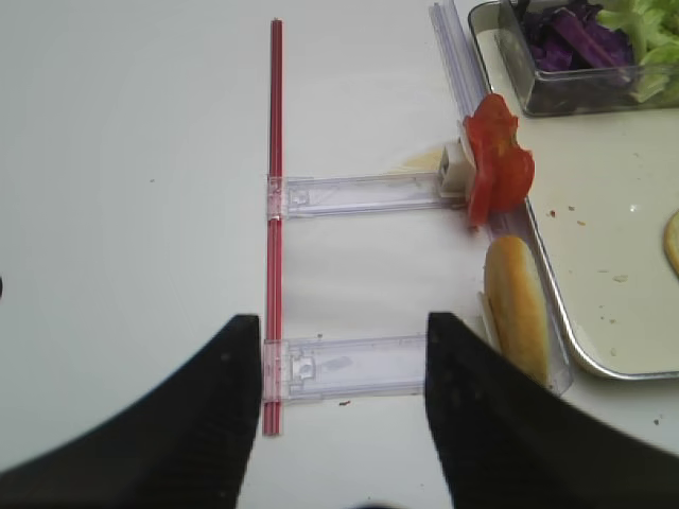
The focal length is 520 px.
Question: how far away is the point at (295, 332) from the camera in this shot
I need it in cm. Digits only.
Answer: 34.7

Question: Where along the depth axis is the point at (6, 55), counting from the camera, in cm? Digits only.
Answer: 51.3

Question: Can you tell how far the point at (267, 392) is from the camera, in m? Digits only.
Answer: 0.325

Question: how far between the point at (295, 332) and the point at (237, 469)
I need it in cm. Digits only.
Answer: 25.0

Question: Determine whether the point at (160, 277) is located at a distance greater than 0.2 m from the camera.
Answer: Yep

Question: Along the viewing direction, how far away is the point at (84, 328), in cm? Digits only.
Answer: 35.3

